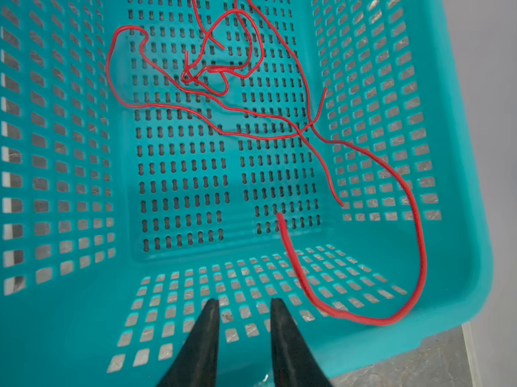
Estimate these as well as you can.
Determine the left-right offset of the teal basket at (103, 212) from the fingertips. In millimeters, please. 99 millimeters left
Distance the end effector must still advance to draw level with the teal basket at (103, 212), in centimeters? 7.1 centimeters
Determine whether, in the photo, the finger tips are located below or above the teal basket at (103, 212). below
